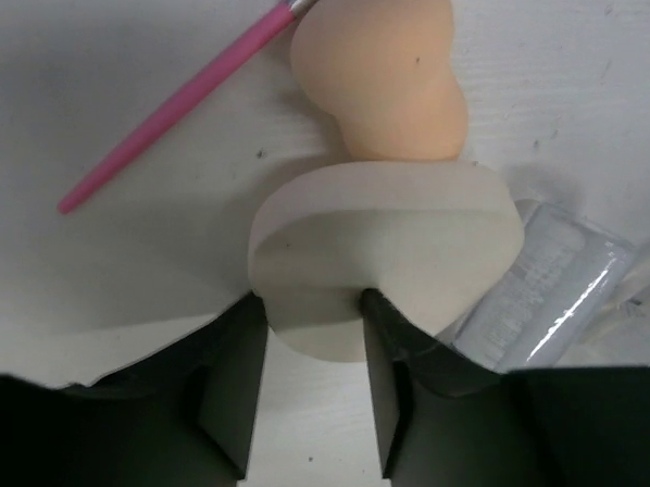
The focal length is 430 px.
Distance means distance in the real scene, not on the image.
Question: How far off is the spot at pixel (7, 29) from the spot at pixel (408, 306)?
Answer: Measured point to point, the spot at pixel (408, 306) and the spot at pixel (7, 29) are 135 millimetres apart.

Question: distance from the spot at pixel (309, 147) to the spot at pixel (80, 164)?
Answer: The estimated distance from the spot at pixel (80, 164) to the spot at pixel (309, 147) is 64 millimetres.

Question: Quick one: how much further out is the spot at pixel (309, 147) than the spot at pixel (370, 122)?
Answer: Along the viewing axis, the spot at pixel (309, 147) lies beyond the spot at pixel (370, 122) by 24 millimetres.

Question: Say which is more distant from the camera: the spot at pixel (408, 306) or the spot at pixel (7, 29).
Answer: From the camera's viewpoint, the farther of the spot at pixel (408, 306) and the spot at pixel (7, 29) is the spot at pixel (408, 306).

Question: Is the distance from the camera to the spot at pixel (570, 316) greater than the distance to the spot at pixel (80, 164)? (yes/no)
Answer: Yes.

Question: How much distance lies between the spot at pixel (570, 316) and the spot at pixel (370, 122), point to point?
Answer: The spot at pixel (370, 122) lies at a distance from the spot at pixel (570, 316) of about 98 millimetres.

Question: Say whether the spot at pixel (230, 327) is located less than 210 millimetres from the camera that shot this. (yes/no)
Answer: Yes.

